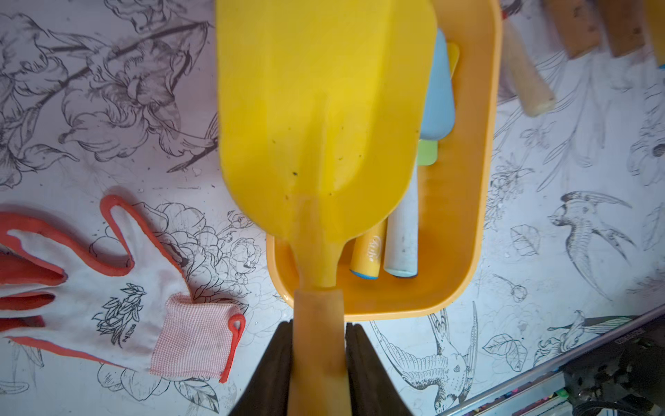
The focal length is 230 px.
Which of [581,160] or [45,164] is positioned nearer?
[45,164]

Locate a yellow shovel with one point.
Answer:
(324, 107)

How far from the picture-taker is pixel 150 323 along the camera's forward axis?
0.20 m

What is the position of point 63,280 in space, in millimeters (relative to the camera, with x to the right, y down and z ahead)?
(-202, 56, 182)

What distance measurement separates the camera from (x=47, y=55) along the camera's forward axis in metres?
0.18

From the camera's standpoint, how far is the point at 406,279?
20.8cm

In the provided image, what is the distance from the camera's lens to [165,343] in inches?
7.72

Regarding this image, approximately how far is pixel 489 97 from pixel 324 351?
19.6 cm

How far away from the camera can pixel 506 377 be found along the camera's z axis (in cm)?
28.1

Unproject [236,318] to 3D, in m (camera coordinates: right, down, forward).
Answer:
(-0.073, 0.091, 0.198)

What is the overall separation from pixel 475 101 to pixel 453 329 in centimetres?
22.3

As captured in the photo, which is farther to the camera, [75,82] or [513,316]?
[513,316]

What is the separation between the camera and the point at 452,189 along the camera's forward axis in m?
0.20

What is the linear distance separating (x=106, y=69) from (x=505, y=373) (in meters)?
0.50

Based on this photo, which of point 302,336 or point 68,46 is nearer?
point 302,336

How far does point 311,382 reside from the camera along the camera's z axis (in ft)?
0.21

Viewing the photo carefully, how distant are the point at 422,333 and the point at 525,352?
0.14 m

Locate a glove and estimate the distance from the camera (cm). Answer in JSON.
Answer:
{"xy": [107, 287], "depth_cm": 19.0}

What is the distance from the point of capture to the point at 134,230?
0.611ft
